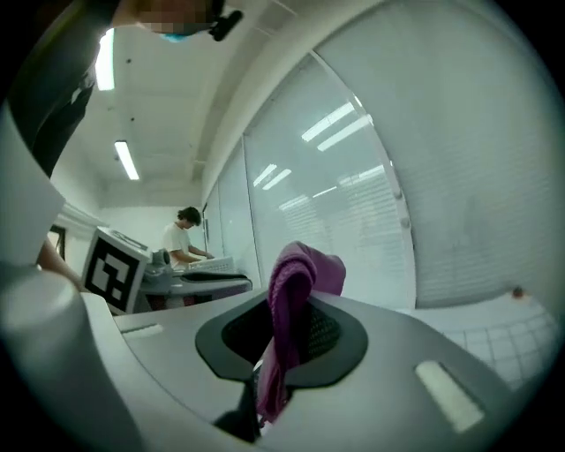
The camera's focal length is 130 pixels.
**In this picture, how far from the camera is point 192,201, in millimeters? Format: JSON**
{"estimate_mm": 3505}

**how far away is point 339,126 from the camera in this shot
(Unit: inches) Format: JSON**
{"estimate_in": 22}

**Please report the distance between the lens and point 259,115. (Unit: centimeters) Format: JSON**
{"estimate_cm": 111}

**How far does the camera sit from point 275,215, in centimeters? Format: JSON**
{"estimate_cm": 99}

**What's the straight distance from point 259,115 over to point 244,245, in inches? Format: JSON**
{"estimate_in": 55}

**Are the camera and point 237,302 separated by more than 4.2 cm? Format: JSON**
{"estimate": true}

